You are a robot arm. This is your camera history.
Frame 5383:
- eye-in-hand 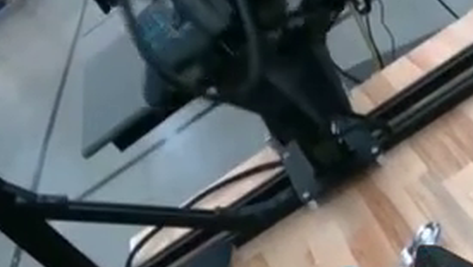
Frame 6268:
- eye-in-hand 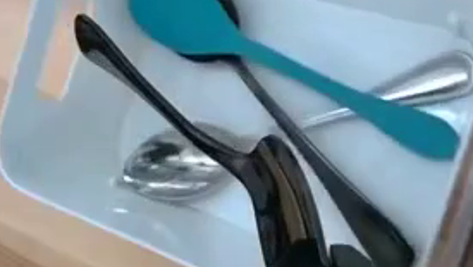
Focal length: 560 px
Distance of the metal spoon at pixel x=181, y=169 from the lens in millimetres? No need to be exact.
Close to 300 millimetres.
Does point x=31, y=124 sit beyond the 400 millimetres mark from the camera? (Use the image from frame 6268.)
no
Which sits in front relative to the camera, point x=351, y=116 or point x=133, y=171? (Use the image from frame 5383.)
Point x=351, y=116 is in front.
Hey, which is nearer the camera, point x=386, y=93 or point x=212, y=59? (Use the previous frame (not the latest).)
Point x=212, y=59 is closer to the camera.
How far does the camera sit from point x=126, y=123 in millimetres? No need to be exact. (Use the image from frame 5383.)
Roughly 1160 millimetres from the viewpoint.
